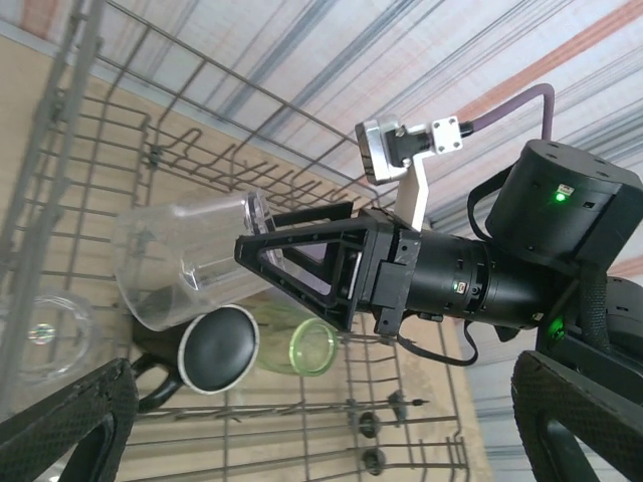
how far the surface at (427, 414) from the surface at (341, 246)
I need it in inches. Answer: 23.9
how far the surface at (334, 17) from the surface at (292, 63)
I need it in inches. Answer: 3.6
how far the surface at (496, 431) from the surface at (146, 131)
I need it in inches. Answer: 35.3
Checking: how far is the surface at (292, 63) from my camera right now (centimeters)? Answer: 57.8
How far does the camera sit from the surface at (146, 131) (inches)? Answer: 20.6
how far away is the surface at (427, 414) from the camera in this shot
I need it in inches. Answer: 27.7
